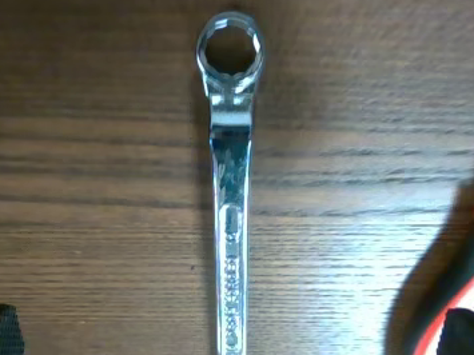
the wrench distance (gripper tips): 2.4 inches.
